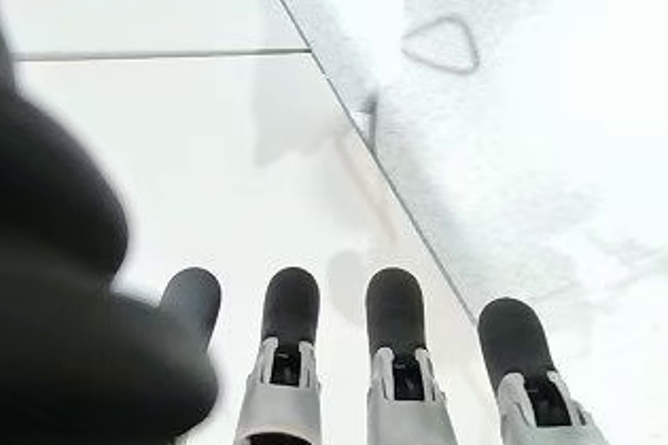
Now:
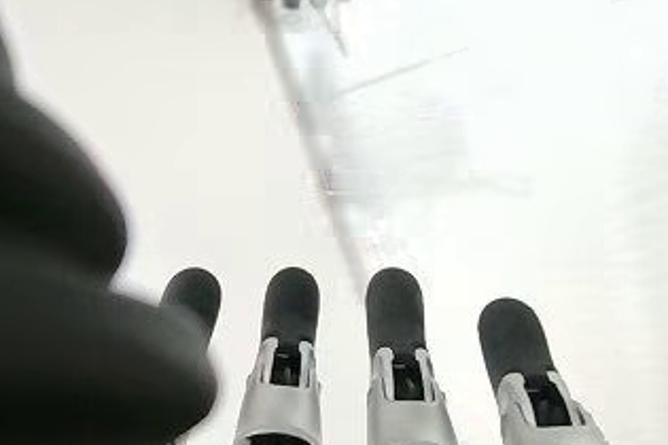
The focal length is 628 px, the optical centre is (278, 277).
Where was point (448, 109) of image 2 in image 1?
[636, 314]
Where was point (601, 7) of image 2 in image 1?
out of view
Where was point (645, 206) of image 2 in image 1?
out of view
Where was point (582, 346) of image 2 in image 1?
out of view
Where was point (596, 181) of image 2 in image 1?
out of view
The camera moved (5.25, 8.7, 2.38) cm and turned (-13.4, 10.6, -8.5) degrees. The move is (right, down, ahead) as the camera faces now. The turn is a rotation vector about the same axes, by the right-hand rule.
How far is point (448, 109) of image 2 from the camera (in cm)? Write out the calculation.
Match in image 1: (636, 314)
Lens distortion: small
With the camera's turn undone = (636, 314) rotated by (13.4, -10.6, 8.5) degrees = (499, 210)
Disparity in y = 210 - 109 = 101 px
Pixels from centre = 210 - 277 = -67 px
Depth = (focal length * move down - pixels from centre * move ahead) / disparity = (628 * 8.7 - (-67) * 2.38) / 101 = (5463.6 - (-159.46)) / 101 = 5623.06 / 101 = 55.7 cm
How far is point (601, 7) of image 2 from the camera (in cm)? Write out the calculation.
Match in image 1: out of view, so can't triangulate
Depth ≈ 49.7 cm
